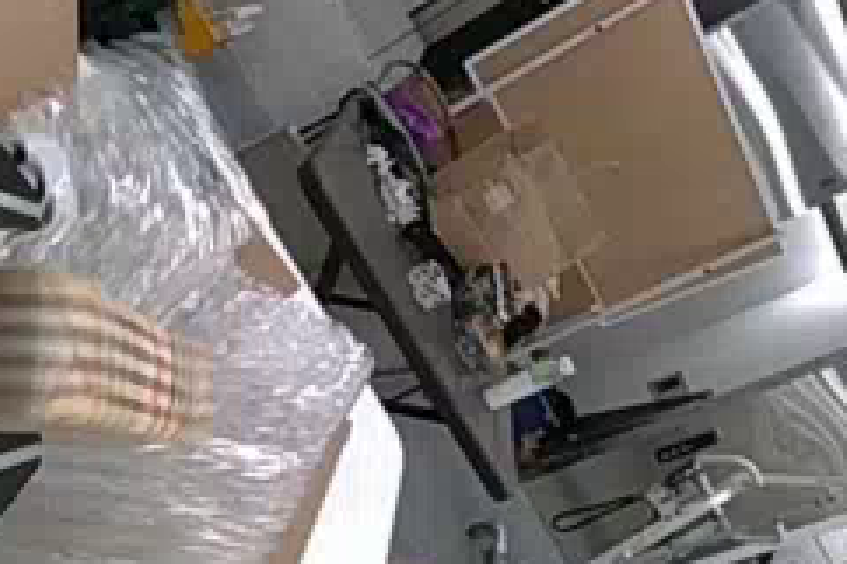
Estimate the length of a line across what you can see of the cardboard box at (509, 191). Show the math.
Physical size ~ 34.7 cm
Opposite edges: (481, 147), (558, 268)
Size in the image = sqrt((558 - 481)**2 + (268 - 147)**2) = 143 px
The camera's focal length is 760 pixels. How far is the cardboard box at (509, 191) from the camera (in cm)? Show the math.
Distance from the camera = focal length * physical size / size in the image = 760 * 34.7 / 143 = 184.4 cm
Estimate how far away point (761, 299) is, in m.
5.03
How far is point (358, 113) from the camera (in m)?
1.66
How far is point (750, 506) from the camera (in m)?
4.50
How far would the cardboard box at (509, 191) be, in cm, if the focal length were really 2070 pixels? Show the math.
Distance from the camera = focal length * physical size / size in the image = 2070 * 34.7 / 143 = 502.3 cm
